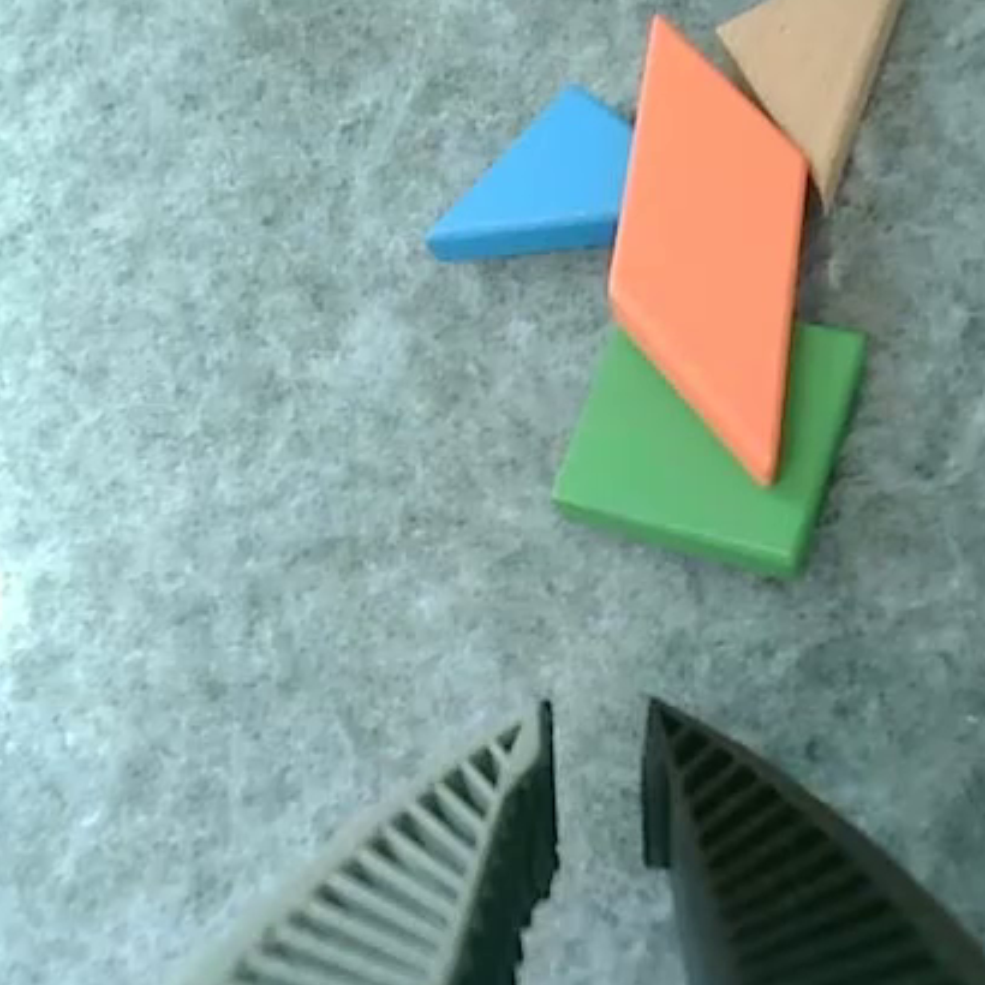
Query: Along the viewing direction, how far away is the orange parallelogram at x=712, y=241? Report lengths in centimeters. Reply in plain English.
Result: Measured from the camera, the orange parallelogram at x=712, y=241 is 14.1 centimeters away.
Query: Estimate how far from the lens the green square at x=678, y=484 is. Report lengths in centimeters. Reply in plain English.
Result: From the viewpoint of this photo, the green square at x=678, y=484 is 13.6 centimeters away.
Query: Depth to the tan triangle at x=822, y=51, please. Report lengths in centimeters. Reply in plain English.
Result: Along the camera's viewing axis, the tan triangle at x=822, y=51 is 15.1 centimeters out.
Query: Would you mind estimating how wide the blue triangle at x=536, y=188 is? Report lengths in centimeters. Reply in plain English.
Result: Measured across, the blue triangle at x=536, y=188 comes to 2.6 centimeters.
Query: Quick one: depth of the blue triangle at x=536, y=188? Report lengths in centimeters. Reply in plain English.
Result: The blue triangle at x=536, y=188 appears at a camera distance of 15.0 centimeters.
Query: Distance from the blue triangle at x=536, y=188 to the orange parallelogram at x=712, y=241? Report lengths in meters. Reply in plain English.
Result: From the orange parallelogram at x=712, y=241 to the blue triangle at x=536, y=188 it is 0.027 meters.
